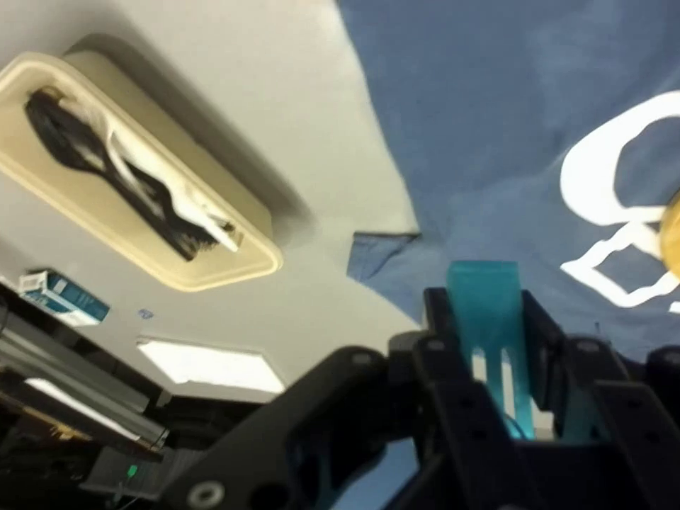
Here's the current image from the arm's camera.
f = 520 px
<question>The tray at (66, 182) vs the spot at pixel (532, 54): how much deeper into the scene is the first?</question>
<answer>19.2 cm</answer>
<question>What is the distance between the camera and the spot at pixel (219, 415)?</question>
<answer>214.2 cm</answer>
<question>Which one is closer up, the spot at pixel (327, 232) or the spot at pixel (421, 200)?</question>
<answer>the spot at pixel (421, 200)</answer>
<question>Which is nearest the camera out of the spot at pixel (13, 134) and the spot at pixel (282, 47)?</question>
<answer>the spot at pixel (282, 47)</answer>
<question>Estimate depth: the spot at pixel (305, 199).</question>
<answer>42.3 cm</answer>
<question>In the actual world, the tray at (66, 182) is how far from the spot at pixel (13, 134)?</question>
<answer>5.0 cm</answer>
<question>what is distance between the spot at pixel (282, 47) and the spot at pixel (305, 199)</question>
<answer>13.4 cm</answer>
